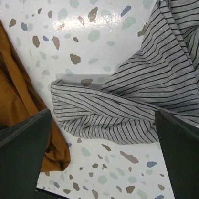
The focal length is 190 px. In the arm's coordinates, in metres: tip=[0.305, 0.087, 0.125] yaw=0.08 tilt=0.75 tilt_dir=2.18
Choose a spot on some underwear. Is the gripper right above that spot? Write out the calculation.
Underwear: at (148, 81)
Spot straight below the gripper: (134, 87)
Offset right in the picture ≈ 0.016 m
Offset up in the picture ≈ 0.008 m
Picture right, in the arm's axes = (cos(yaw), sin(yaw)) = (cos(0.08), sin(0.08)) = (0.997, 0.080)
Picture up, in the arm's axes = (-sin(yaw), cos(yaw)) = (-0.080, 0.997)
Move = offset right * picture right + offset up * picture up = 0.016 * (0.997, 0.080) + 0.008 * (-0.080, 0.997) = (0.015, 0.009) m
Goal = tip + move = (0.305, 0.087) + (0.015, 0.009) = (0.320, 0.096) m
Distance to move = sqrt(0.015^2 + 0.009^2) = 0.017 m
Lined up (within 0.02 m)? 0.017 < 0.02, so yes
